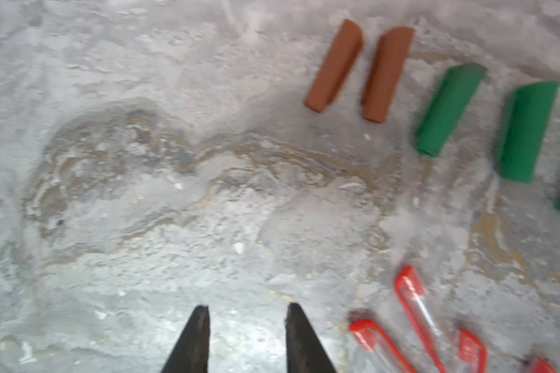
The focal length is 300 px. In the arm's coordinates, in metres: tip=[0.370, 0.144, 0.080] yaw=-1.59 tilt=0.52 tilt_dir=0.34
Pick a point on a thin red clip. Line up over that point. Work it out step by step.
Thin red clip: at (370, 335)
Going straight down, the gripper lands at: (277, 255)
Gap right in the image ≈ 0.048 m
Gap up in the image ≈ -0.036 m
Image right, in the arm's axes = (cos(yaw), sin(yaw)) = (cos(-1.59), sin(-1.59)) = (-0.019, -1.000)
Image up, in the arm's axes = (-sin(yaw), cos(yaw)) = (1.000, -0.019)
Move = gap right * image right + gap up * image up = 0.048 * (-0.019, -1.000) + (-0.036) * (1.000, -0.019) = (-0.037, -0.047) m
New position = tip + move = (0.370, 0.144) + (-0.037, -0.047) = (0.333, 0.097) m
Distance to move = sqrt((-0.037)^2 + (-0.047)^2) = 0.060 m
Lined up before the move (within 0.02 m)? 0.060 >= 0.02, so no
